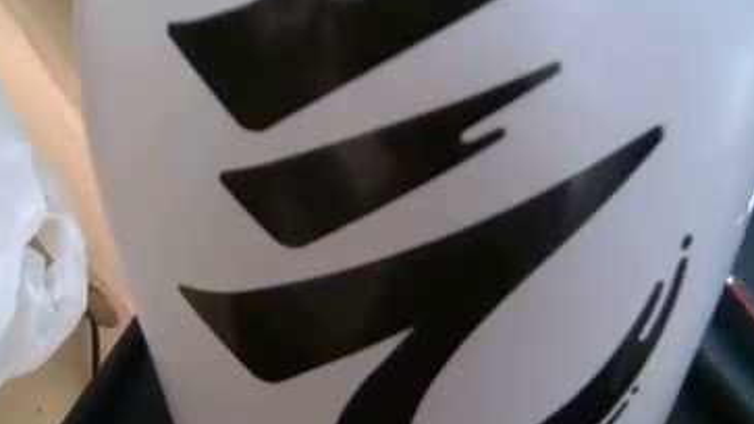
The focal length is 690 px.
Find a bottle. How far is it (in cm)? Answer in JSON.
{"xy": [433, 109], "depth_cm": 5.1}
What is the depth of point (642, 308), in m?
0.06
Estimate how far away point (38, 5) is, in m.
0.52
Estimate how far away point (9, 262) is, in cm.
34.7
